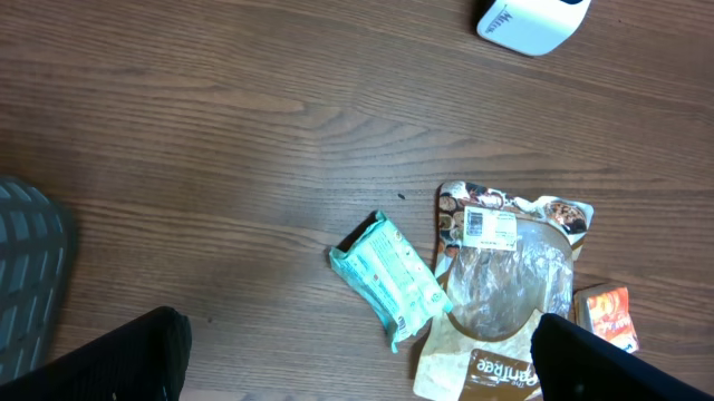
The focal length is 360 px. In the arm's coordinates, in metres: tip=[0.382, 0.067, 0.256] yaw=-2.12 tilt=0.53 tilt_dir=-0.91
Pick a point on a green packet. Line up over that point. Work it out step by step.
Green packet: pixel (383, 269)
Spot straight below the gripper: (301, 245)
Error right in the picture ~ 0.074 m
Error up in the picture ~ -0.020 m
Picture right, in the arm's axes = (cos(yaw), sin(yaw)) = (cos(-2.12), sin(-2.12)) = (-0.522, -0.853)
Picture up, in the arm's axes = (-sin(yaw), cos(yaw)) = (0.853, -0.522)
Move = error right * picture right + error up * picture up = 0.074 * (-0.522, -0.853) + (-0.020) * (0.853, -0.522) = (-0.056, -0.053) m
New position = tip + move = (0.382, 0.067) + (-0.056, -0.053) = (0.326, 0.014) m
Length of the move = sqrt((-0.056)**2 + (-0.053)**2) = 0.077 m
Lined up to begin with (within 0.02 m)? 0.077 >= 0.02, so no
